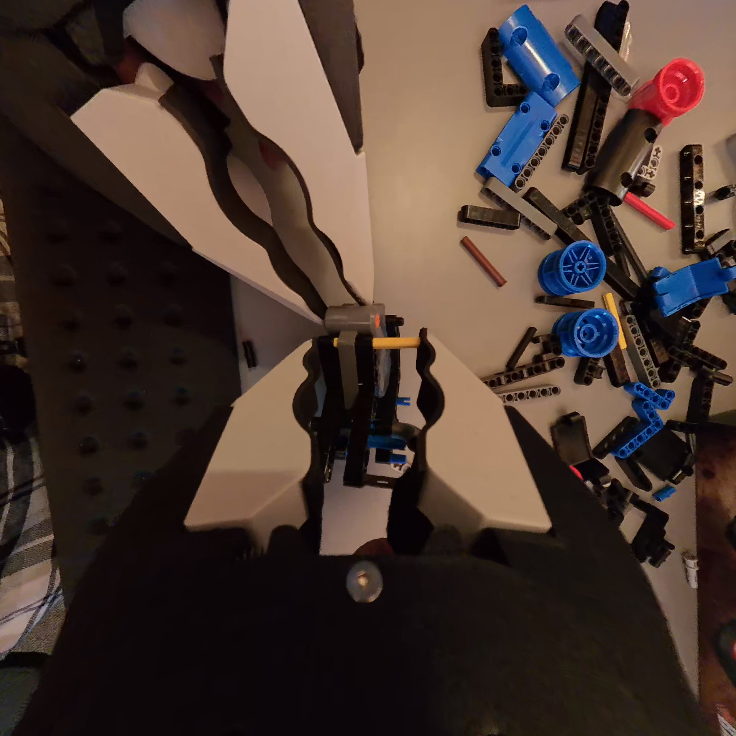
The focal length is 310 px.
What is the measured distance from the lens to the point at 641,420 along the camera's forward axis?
21.6 cm

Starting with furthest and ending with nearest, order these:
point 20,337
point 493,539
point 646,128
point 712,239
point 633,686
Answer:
point 712,239
point 646,128
point 20,337
point 493,539
point 633,686

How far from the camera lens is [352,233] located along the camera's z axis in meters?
0.112

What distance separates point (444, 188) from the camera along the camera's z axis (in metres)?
0.193

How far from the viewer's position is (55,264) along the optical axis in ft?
0.500

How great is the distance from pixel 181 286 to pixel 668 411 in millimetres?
326

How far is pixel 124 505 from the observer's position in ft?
0.533

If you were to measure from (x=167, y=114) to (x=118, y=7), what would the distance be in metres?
0.022

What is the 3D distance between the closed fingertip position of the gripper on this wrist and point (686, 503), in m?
0.270

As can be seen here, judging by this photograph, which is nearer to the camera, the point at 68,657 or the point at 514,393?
the point at 68,657

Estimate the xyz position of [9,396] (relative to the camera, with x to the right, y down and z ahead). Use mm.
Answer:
(-171, 13, 148)

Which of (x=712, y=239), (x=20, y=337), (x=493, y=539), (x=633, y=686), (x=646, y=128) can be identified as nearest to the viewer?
(x=633, y=686)

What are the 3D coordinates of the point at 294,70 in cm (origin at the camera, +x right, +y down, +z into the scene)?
(-1.9, -7.7, 8.0)

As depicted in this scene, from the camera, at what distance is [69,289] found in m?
0.154

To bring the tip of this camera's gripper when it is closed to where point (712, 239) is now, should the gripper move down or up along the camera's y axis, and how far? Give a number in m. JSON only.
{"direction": "up", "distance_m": 0.074}

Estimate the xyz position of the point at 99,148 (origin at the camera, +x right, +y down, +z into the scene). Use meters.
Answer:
(-0.076, -0.062, 0.087)

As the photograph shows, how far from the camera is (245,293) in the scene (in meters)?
0.183

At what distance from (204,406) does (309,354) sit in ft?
0.283

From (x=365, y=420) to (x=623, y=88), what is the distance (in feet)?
0.842

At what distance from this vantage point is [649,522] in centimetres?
21.7

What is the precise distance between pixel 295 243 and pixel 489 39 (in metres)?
0.165

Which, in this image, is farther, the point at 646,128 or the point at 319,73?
the point at 646,128

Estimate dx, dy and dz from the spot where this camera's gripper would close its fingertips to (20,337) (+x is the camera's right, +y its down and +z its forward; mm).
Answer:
(-177, 0, 5)

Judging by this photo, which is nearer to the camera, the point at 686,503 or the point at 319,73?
the point at 319,73

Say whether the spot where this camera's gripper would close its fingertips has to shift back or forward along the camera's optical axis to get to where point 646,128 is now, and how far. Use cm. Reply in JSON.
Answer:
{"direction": "forward", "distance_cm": 4.0}

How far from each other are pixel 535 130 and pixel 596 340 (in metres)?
0.136

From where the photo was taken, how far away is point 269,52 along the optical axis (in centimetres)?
7.7
